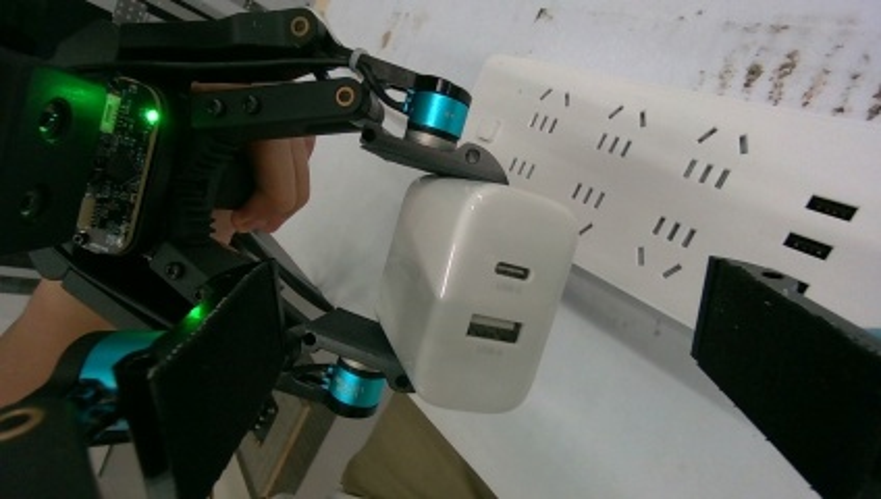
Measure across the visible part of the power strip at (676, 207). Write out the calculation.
True span ≈ 8.9 cm
Opposite edges: (657, 308), (698, 93)
Span in the image = √((698 − 657)² + (308 − 93)²) = 219 px
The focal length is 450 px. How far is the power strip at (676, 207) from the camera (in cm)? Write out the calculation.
Depth = focal length × true span / span in the image = 450 × 8.9 / 219 = 18.3 cm
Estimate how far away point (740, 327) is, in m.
0.103
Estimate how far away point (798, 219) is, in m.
0.152
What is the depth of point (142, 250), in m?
0.107
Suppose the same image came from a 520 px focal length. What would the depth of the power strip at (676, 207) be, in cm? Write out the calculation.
Depth = focal length × true span / span in the image = 520 × 8.9 / 219 = 21.1 cm
